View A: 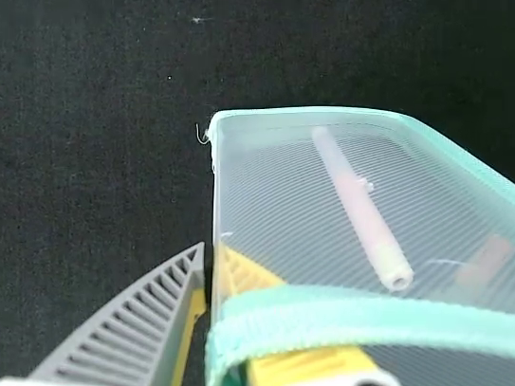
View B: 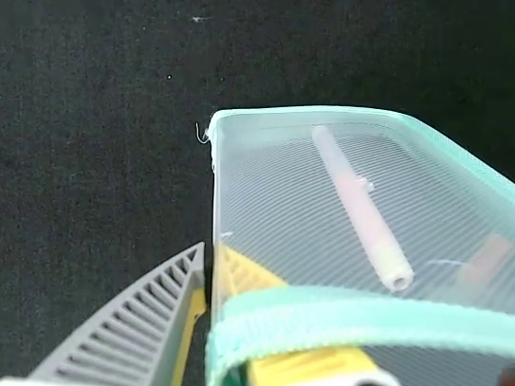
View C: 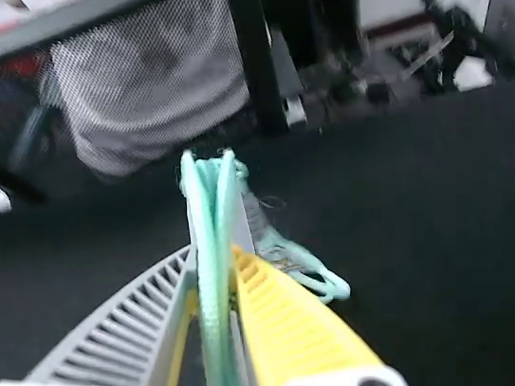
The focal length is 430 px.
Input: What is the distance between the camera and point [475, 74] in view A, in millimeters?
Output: 276 millimetres from the camera.
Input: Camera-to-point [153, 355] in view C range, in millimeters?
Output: I'd say 87 millimetres.
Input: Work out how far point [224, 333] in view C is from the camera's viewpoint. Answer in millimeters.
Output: 116 millimetres.
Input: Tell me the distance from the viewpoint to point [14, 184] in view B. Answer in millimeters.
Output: 264 millimetres, roughly.
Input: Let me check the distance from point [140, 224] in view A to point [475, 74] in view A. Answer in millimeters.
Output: ~229 millimetres
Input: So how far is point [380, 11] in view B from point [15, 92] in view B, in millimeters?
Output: About 233 millimetres apart.
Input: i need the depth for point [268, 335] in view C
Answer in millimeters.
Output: 96 millimetres, roughly.
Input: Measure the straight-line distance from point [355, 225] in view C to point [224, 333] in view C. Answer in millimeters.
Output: Approximately 229 millimetres.
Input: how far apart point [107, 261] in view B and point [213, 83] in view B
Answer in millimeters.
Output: Somewhere around 130 millimetres.
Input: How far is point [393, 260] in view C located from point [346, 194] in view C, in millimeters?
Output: Roughly 67 millimetres.
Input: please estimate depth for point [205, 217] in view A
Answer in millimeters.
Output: 271 millimetres or so.
